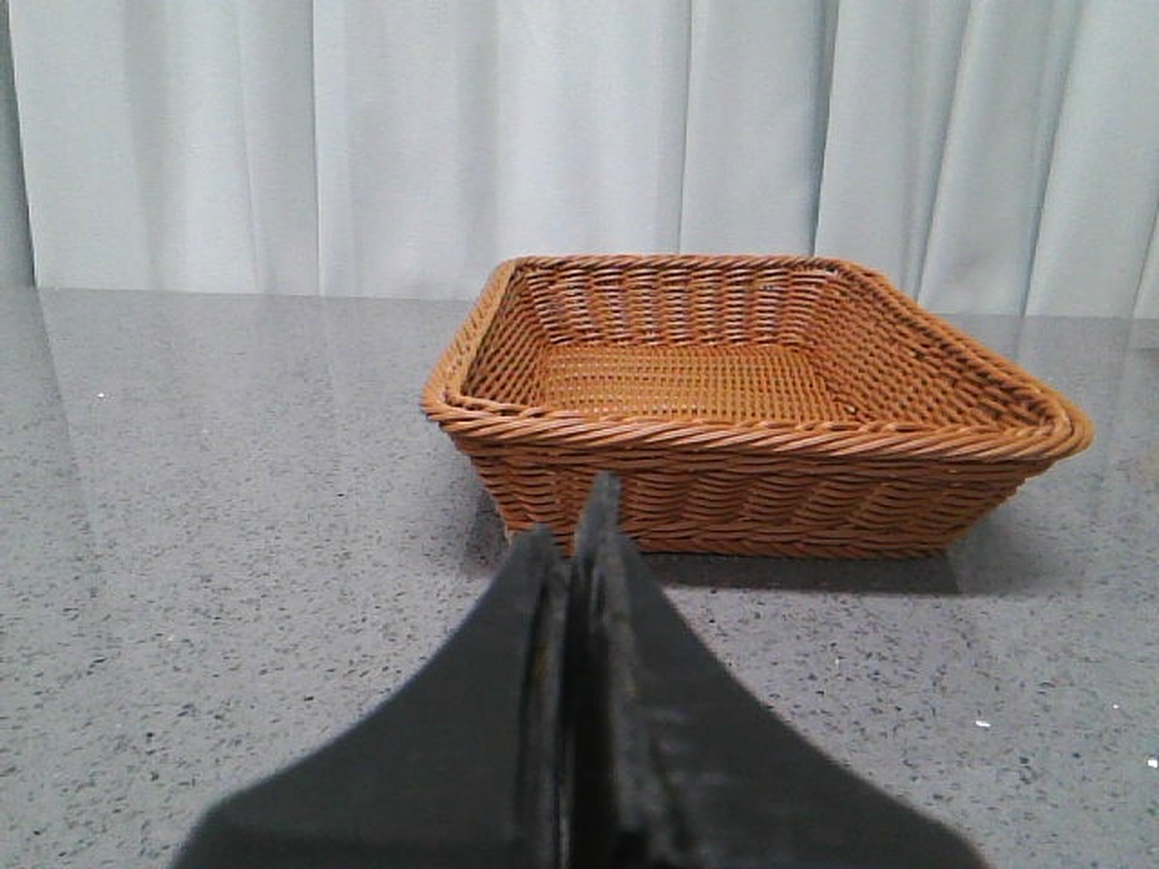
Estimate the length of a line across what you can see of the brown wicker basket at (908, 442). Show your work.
Physical size: about 23.8 cm
Edges: (424, 393), (1083, 416)
Size in the image = sqrt((1083 - 424)^2 + (416 - 393)^2) = 659 px
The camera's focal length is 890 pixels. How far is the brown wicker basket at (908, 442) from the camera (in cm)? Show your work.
Distance = focal length * physical size / size in the image = 890 * 23.8 / 659 = 32.1 cm
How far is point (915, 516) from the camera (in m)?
0.332
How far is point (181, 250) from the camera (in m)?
0.790
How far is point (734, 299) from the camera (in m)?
0.611
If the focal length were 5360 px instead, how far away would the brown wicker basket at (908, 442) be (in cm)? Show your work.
Distance = focal length * physical size / size in the image = 5360 * 23.8 / 659 = 193.6 cm
